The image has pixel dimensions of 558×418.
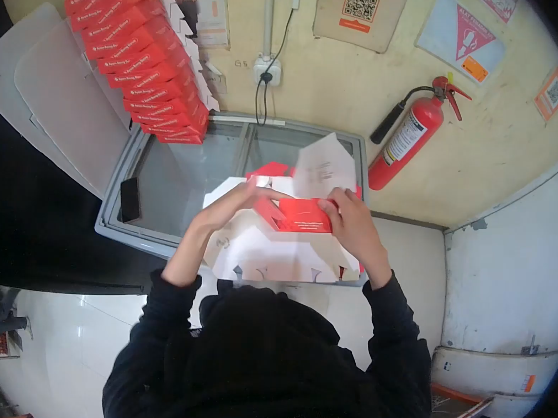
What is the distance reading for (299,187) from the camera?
1.853 feet

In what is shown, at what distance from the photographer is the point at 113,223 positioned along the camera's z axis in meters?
0.583

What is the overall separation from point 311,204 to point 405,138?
1.741 feet

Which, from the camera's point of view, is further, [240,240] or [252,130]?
[252,130]

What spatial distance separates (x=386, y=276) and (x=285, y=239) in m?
0.291

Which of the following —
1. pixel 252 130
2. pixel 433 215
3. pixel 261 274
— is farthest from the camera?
pixel 433 215

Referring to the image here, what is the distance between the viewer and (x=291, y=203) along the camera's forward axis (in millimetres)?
355

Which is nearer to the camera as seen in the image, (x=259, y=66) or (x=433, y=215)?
(x=259, y=66)

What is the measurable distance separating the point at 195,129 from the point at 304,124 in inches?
15.66

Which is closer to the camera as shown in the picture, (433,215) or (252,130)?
(252,130)

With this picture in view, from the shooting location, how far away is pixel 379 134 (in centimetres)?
72.7

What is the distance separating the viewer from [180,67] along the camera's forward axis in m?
0.457

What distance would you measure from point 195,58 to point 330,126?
1.781 ft

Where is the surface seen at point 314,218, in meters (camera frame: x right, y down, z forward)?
(0.059, 0.015, 0.367)

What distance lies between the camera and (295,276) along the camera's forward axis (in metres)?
0.501

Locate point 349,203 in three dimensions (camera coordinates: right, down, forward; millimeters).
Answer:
(113, -8, 337)

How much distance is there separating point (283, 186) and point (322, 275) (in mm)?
258

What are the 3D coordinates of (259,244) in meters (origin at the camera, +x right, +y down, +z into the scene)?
(-0.049, 0.088, 0.542)

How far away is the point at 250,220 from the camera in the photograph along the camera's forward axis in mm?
563

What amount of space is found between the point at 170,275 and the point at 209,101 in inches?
23.03

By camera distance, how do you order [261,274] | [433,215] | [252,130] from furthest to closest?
[433,215] → [252,130] → [261,274]

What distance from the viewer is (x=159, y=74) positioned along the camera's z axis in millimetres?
425

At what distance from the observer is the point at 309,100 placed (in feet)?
2.268
